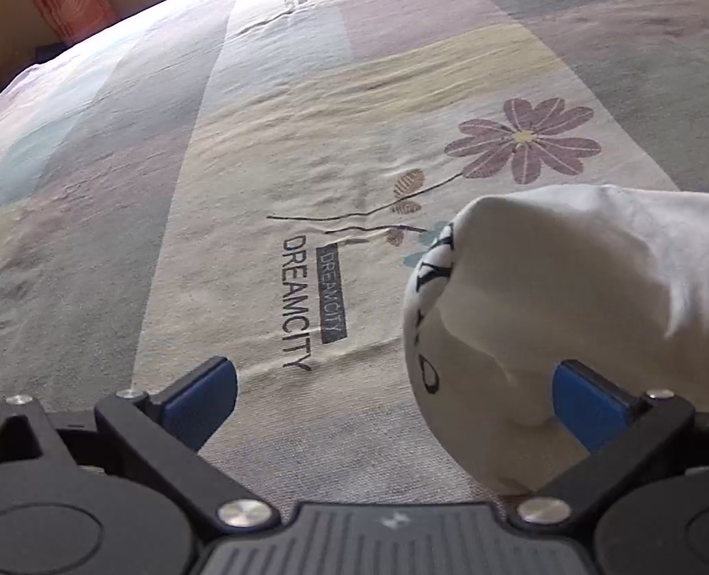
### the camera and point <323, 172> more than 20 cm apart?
Yes

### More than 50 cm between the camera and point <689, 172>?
No

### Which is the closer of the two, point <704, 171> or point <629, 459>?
Point <629, 459>

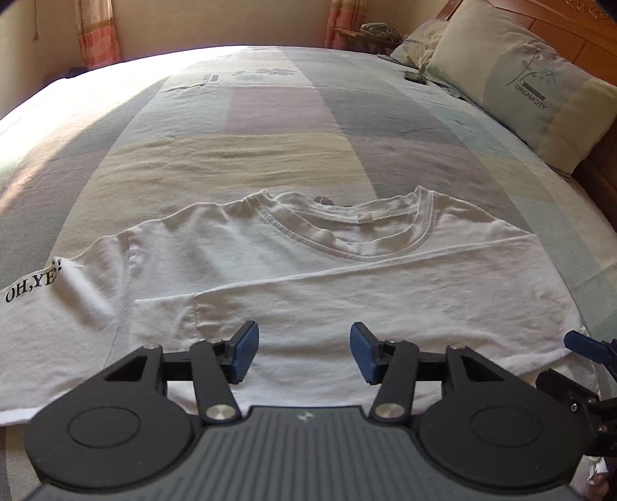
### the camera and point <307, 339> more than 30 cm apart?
No

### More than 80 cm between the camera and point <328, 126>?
No

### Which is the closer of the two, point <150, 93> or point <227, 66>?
Point <150, 93>

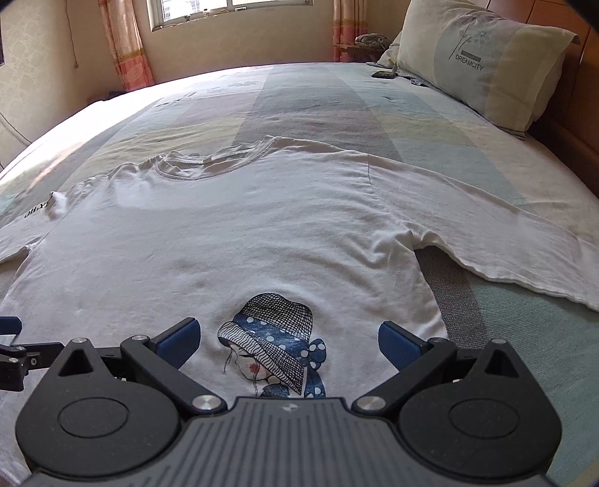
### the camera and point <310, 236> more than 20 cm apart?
Yes

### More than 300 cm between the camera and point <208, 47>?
No

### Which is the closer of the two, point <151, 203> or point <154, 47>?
Point <151, 203>

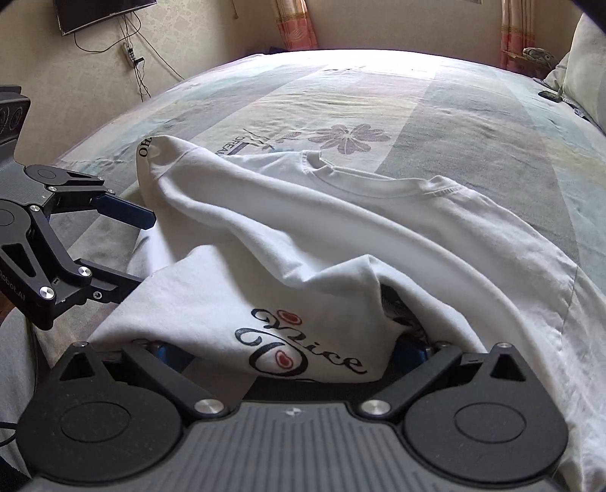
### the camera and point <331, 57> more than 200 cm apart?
No

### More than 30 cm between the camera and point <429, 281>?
No

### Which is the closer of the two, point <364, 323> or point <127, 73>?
Point <364, 323>

